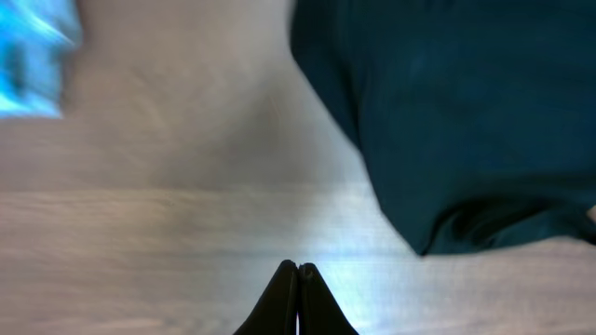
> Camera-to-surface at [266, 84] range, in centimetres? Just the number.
27.6
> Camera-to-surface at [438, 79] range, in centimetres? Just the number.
26.6
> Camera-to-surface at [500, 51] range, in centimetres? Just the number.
25.6
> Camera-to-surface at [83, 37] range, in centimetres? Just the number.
27.2
